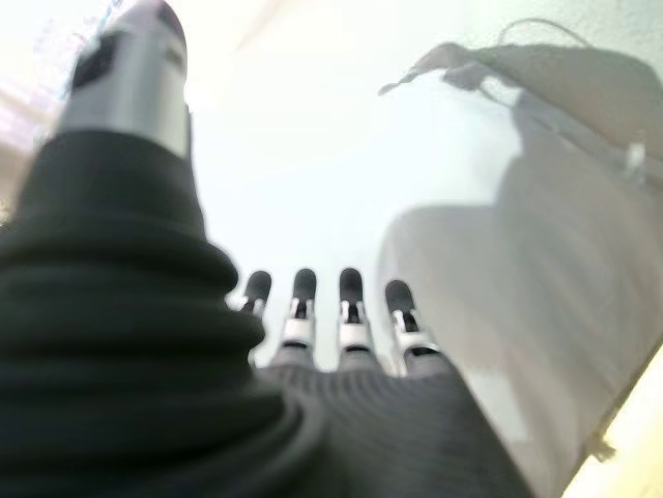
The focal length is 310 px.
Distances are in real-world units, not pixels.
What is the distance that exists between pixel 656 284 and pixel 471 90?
25.8 cm

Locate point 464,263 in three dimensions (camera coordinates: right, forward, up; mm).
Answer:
(157, 302, -10)

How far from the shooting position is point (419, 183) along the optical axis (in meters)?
0.325

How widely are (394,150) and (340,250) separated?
0.126 meters

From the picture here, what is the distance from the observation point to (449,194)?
1.023ft

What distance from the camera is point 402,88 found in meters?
0.345

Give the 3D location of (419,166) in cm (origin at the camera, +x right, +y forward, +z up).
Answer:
(12.1, 32.7, 9.2)

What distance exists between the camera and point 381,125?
13.93 inches

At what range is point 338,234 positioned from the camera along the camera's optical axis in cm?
36.5

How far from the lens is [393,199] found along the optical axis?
0.335 metres

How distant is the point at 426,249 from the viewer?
31.3 centimetres

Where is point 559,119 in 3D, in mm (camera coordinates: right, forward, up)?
(255, 305, 133)

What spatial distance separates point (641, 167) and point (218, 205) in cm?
53.5

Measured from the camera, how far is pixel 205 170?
598mm

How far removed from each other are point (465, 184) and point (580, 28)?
19.7cm

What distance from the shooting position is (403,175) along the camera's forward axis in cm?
33.3

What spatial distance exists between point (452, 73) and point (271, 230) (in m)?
0.279
